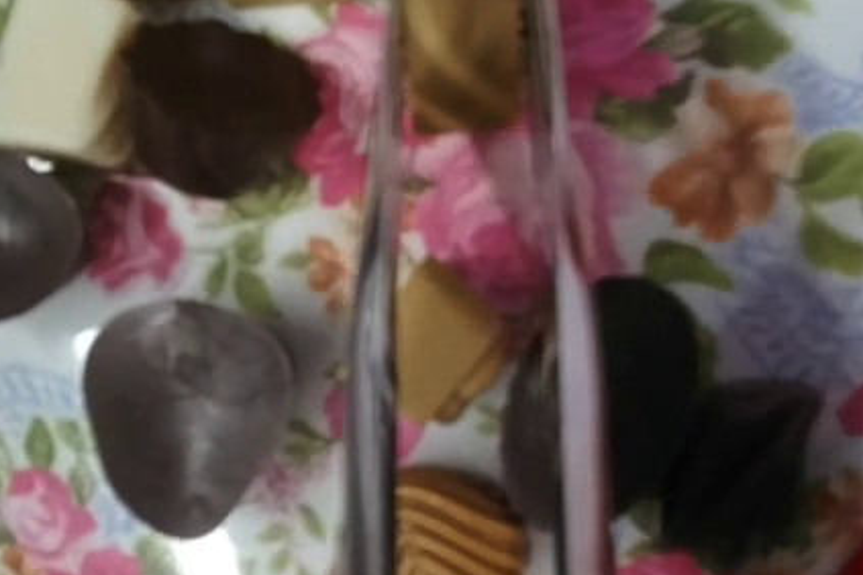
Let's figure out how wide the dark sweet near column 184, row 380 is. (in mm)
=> Roughly 29 millimeters.
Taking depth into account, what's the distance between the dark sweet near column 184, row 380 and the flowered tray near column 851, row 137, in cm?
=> Roughly 10.4 centimeters.
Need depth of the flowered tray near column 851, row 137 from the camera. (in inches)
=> Roughly 5.9 inches.
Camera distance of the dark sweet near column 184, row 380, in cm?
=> Roughly 14.0 centimeters.
